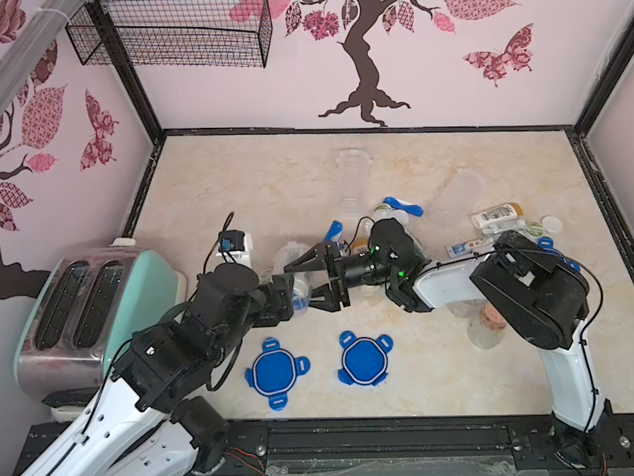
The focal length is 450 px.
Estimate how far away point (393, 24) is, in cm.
105.3
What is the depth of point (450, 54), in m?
1.120
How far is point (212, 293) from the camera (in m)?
0.520
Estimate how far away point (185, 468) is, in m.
0.626
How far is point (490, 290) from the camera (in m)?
0.548
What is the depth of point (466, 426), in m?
0.787
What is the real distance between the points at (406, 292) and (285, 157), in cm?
57.1
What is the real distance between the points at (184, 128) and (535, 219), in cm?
97.1
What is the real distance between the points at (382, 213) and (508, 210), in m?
0.295
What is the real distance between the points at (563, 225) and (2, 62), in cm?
112.9
